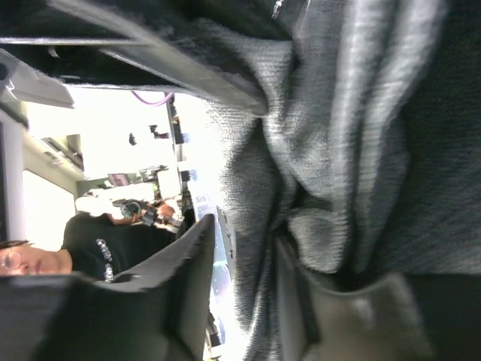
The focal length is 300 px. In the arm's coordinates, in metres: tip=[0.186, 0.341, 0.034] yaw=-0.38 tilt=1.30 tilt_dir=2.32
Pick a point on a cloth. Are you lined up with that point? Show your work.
Cloth: at (359, 159)
Where the gripper would land if lowered straight down: (278, 215)
Error right in the picture: about 0.061 m
Error up in the picture: about 0.053 m
Picture right, in the arm's axes = (cos(yaw), sin(yaw)) = (cos(-0.38), sin(-0.38)) = (0.929, -0.371)
Picture up, in the arm's axes = (-sin(yaw), cos(yaw)) = (0.371, 0.929)
Move = error right * picture right + error up * picture up = 0.061 * (0.929, -0.371) + 0.053 * (0.371, 0.929) = (0.076, 0.027) m
New position = tip + move = (0.186, 0.341) + (0.076, 0.027) = (0.262, 0.368) m
Distance to move = sqrt(0.076^2 + 0.027^2) = 0.081 m
Lined up (within 0.02 m)? 0.081 >= 0.02, so no
